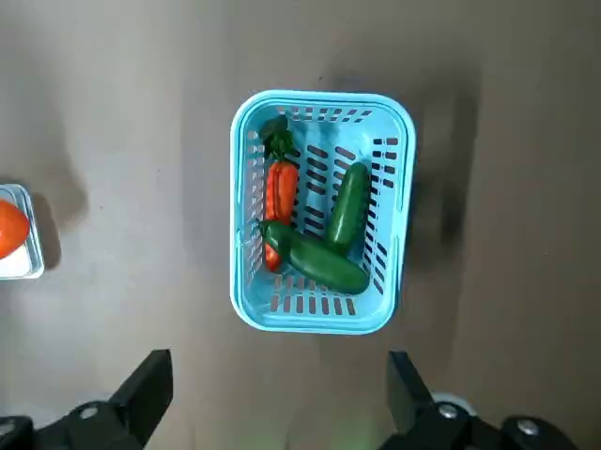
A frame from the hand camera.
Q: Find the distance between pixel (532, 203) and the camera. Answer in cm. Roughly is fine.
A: 56
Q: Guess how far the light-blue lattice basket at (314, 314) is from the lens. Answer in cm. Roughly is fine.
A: 46
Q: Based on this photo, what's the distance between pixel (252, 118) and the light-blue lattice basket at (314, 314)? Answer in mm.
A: 247
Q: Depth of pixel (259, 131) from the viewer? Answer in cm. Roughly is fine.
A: 48
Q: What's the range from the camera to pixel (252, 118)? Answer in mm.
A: 406
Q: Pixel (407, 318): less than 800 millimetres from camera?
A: yes
